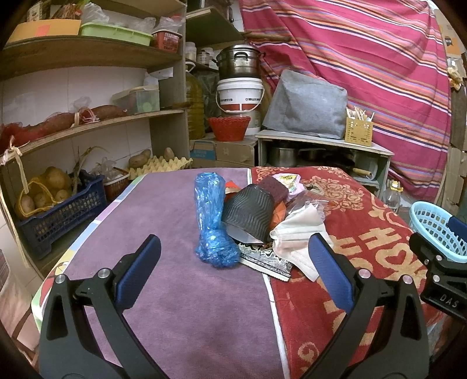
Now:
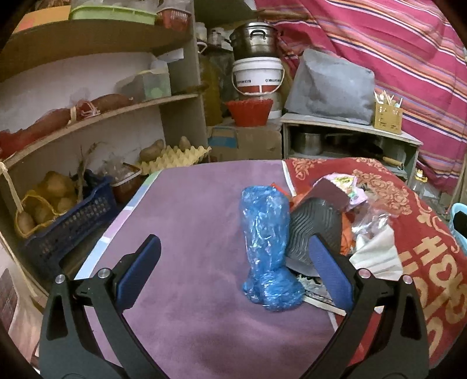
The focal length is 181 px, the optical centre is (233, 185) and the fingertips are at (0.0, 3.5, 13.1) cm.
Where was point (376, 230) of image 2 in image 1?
[304, 210]
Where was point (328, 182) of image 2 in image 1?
[273, 179]
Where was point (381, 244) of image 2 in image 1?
[305, 219]
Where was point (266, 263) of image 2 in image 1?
[207, 224]
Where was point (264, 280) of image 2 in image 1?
[206, 237]
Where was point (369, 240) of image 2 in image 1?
[293, 216]
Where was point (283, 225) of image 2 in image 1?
[220, 197]
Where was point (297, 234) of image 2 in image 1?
[235, 208]
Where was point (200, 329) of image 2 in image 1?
[160, 278]
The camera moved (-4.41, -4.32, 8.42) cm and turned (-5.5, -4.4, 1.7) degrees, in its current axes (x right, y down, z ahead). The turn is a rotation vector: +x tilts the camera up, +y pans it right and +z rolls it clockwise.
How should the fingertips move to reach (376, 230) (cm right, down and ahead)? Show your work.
In image 1: (304, 210)
Lens distortion: too large to triangulate
Depth: about 15.8 cm
Right of the camera: about 16.8 cm
Down from the camera: about 5.3 cm
Offset = (right, down, depth) - fingertips = (16.8, 5.3, 15.8) - (0.0, 3.5, 13.1) = (16.8, 1.8, 2.7) cm
Is that point where the fingertips would close? no
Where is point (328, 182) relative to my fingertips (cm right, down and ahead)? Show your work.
In image 1: (273, 179)
Lens distortion: too large to triangulate
Depth: about 24.0 cm
Right of the camera: about 14.1 cm
Down from the camera: about -0.4 cm
Offset = (right, down, depth) - fingertips = (14.1, -0.4, 24.0) - (0.0, 3.5, 13.1) = (14.1, -3.9, 10.9) cm
Is that point where the fingertips would close? no
